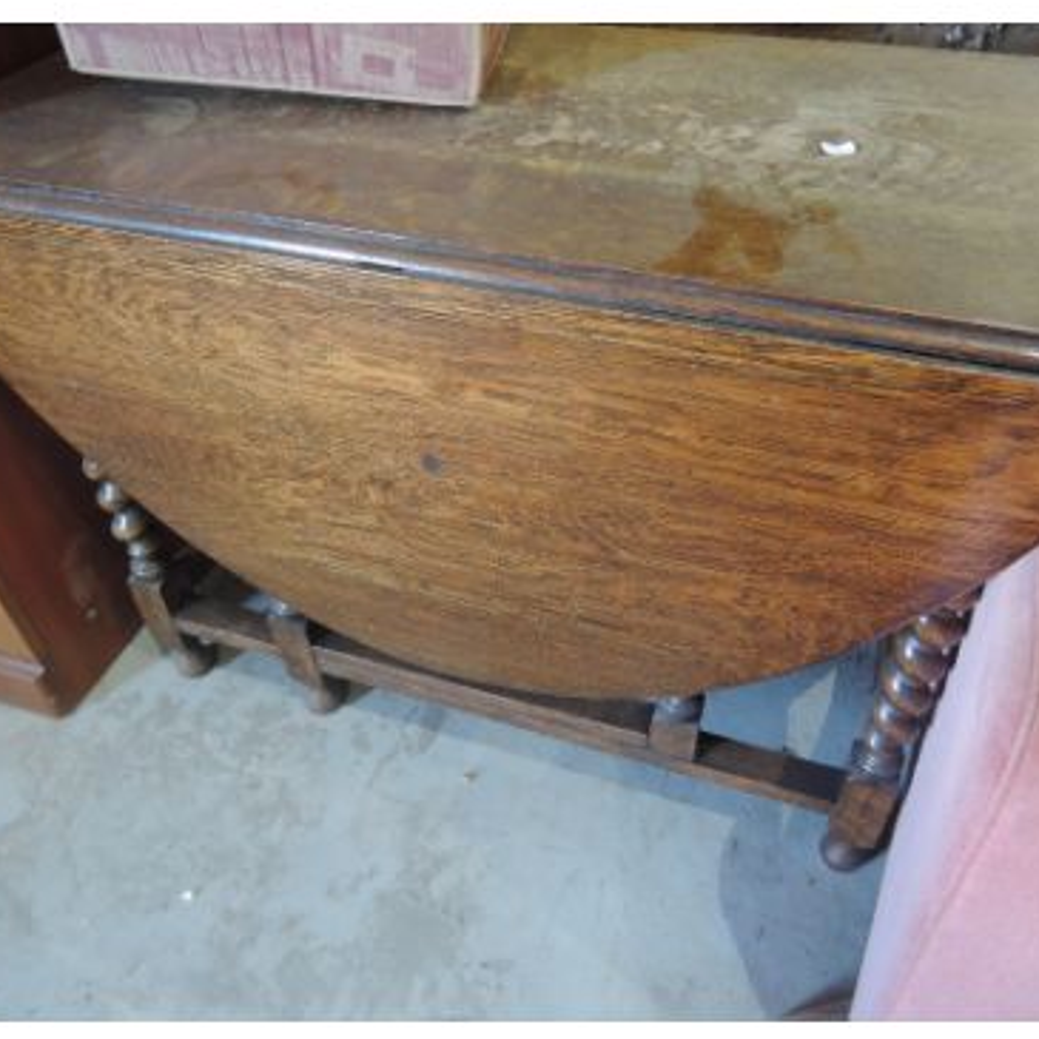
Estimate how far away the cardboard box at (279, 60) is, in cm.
82.9
